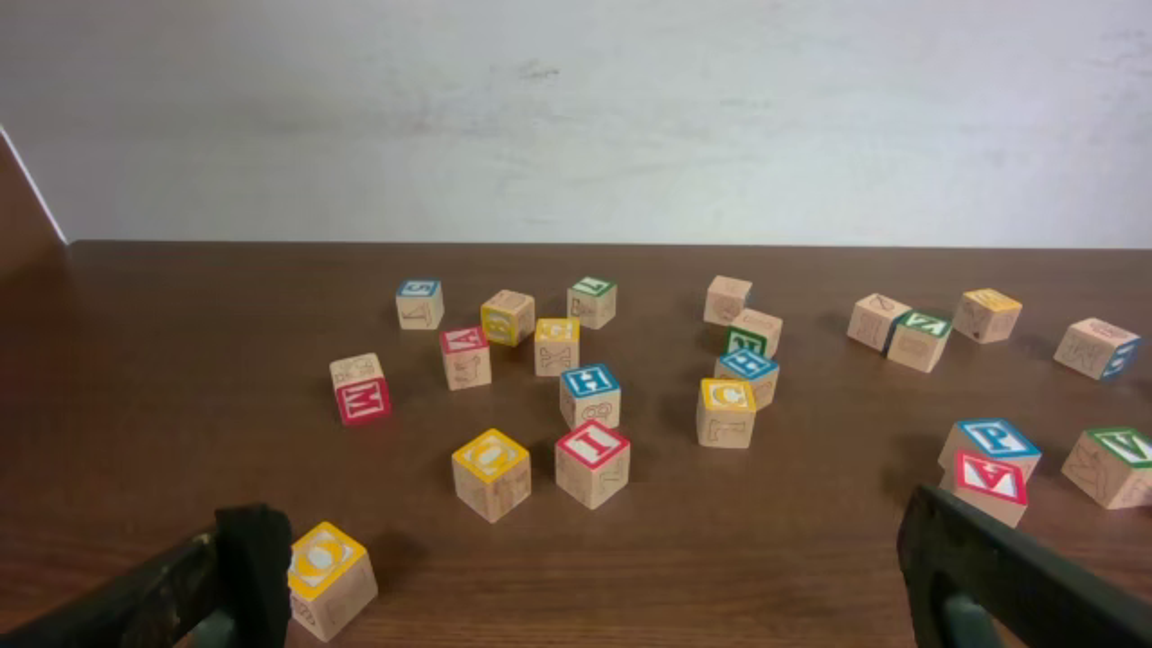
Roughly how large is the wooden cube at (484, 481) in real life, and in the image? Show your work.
True size ≈ 4.3 cm
Opposite edges: (464, 502), (519, 447)
Size in pixels = √((519 - 464)² + (502 - 447)²) = 78 px
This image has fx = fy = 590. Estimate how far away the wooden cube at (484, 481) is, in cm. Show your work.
Distance from the camera = focal length · true size / size in pixels = 590 · 4.3 / 78 = 32.5 cm
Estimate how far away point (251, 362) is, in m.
0.445
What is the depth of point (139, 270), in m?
0.589
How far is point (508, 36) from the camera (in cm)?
53.4
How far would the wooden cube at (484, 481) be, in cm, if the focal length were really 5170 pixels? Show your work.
Distance from the camera = focal length · true size / size in pixels = 5170 · 4.3 / 78 = 285.0 cm
